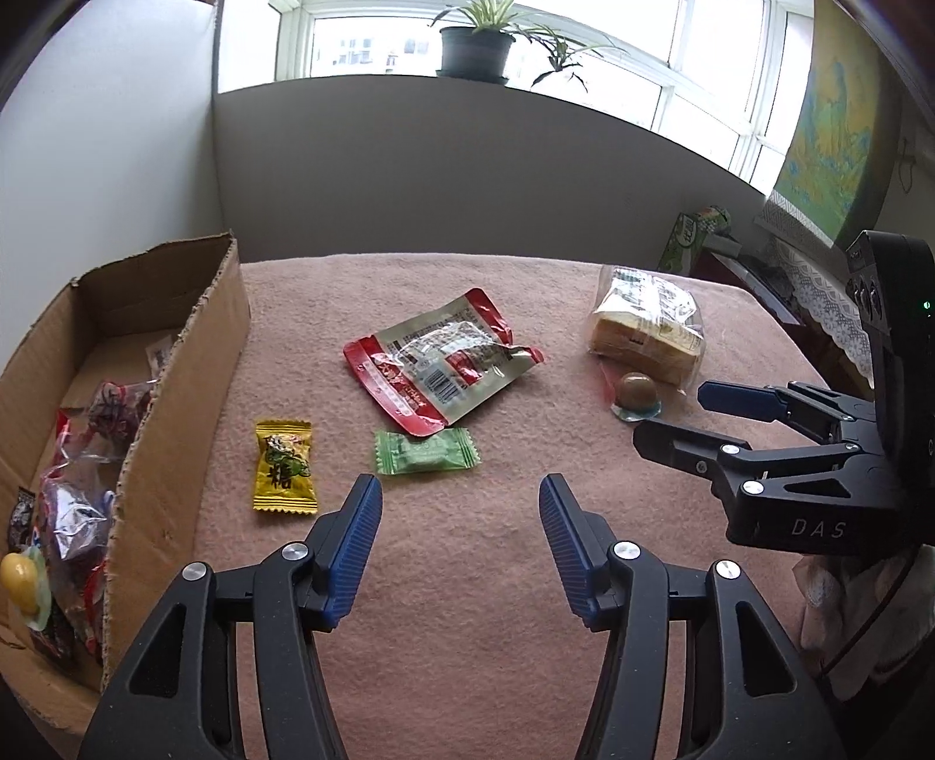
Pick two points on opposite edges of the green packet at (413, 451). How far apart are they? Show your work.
True span ≈ 4.8 cm
Edge pixels: (376, 453), (476, 449)
Span in the image = √((476 − 376)² + (453 − 449)²) = 100 px
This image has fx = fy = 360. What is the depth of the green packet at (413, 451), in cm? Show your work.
Distance = focal length × true span / span in the image = 360 × 4.8 / 100 = 17.3 cm
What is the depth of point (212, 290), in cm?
13.4
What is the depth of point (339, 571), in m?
0.07
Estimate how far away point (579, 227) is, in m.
0.76
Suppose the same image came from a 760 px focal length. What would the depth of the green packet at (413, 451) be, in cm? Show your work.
Distance = focal length × true span / span in the image = 760 × 4.8 / 100 = 36.5 cm
